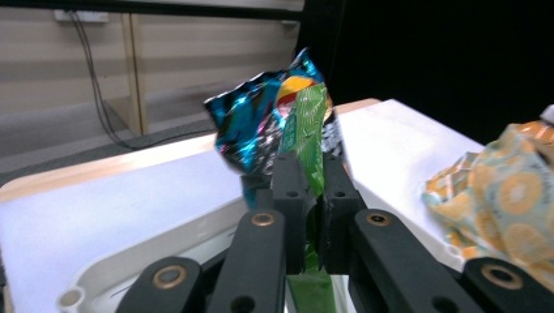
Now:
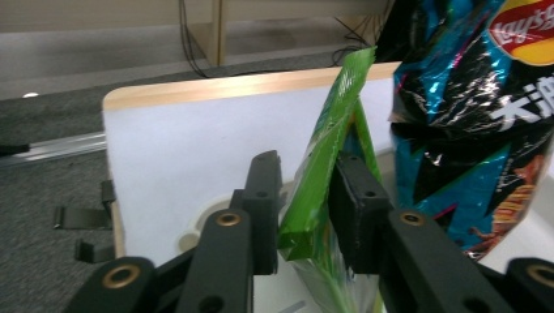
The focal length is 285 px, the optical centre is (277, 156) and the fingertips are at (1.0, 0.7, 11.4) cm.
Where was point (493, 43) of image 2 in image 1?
[281, 116]
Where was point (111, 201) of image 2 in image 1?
[3, 285]
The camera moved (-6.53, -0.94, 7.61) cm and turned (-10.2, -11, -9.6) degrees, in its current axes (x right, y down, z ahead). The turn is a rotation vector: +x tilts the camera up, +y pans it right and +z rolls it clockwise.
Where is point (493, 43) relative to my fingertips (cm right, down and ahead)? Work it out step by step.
In image 1: (281, 116)
Lens distortion: small
Corrected for the turn = (281, 116) rotated by (10.2, 11, 9.6) degrees = (349, 67)
Disparity in x = 349 − 493 = -144 px
Pixels from centre = 349 − 277 = 72 px
Depth = (focal length × move right − pixels from centre × move ahead) / disparity = (285 × (-6.53) − 72 × 7.61) / (-144) = (-1861.05 − 547.92) / (-144) = -2408.97 / (-144) = 16.7 cm
Right of the camera ≈ 12.8 cm
Down from the camera ≈ -6.7 cm
Offset = (right, down, depth) − fingertips = (12.8, -6.7, 16.7) − (1.0, 0.7, 11.4) = (11.8, -7.4, 5.3) cm
Is that point where the fingertips would close? no
